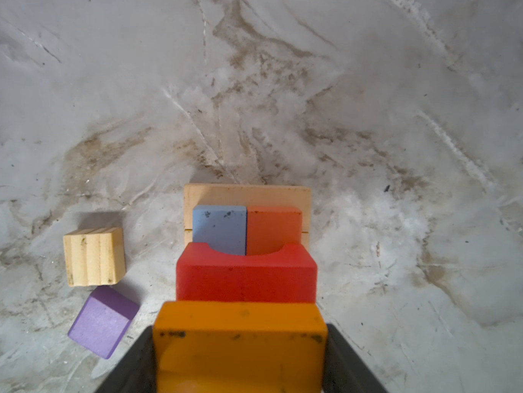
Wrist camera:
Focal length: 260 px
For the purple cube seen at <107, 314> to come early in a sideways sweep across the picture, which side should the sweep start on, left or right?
Left

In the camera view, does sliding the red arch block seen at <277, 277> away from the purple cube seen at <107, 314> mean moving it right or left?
Right

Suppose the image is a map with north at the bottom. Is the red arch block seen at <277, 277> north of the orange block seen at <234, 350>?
No

